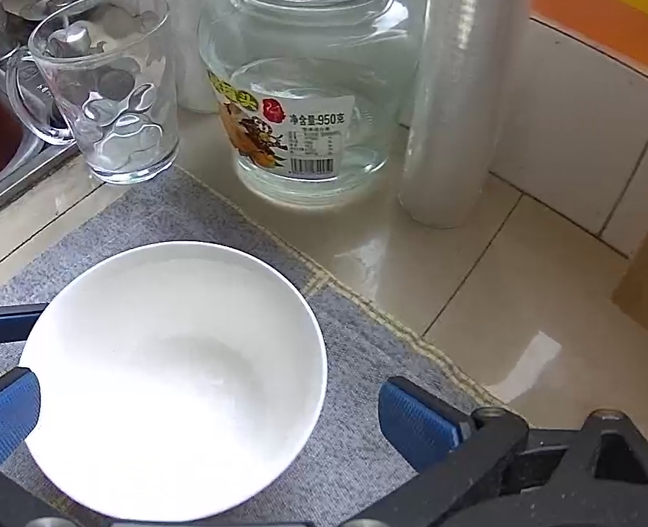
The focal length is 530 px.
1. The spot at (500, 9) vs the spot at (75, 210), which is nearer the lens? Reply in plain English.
Weighing the spot at (500, 9) against the spot at (75, 210) for camera distance, the nearer is the spot at (500, 9).
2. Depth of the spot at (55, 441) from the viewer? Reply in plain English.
The spot at (55, 441) has a depth from the camera of 15.6 cm.
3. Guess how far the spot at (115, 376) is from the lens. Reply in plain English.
The camera sees the spot at (115, 376) at a depth of 20.3 cm.
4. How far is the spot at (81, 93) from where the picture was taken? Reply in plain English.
Relative to the camera, the spot at (81, 93) sits at a depth of 24.1 cm.
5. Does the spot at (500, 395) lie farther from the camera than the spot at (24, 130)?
no
